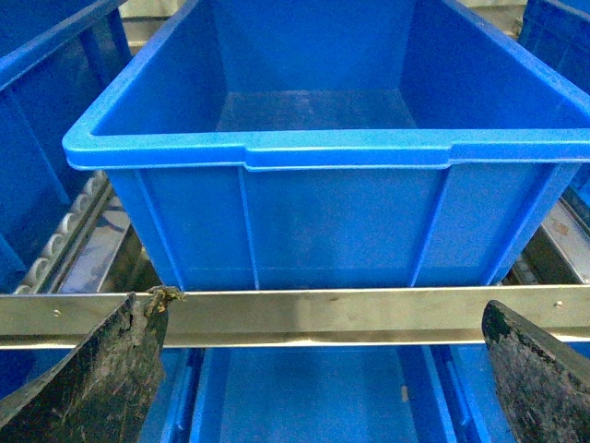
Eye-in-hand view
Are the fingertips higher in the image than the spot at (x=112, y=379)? yes
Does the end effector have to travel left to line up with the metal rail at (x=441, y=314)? no
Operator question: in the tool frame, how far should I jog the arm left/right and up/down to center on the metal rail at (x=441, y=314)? right: 11.5 cm; down: 14.9 cm
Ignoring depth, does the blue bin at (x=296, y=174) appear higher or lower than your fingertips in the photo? higher
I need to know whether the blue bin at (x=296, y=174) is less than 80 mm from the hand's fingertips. no
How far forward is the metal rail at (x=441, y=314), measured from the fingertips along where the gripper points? about 15.4 cm
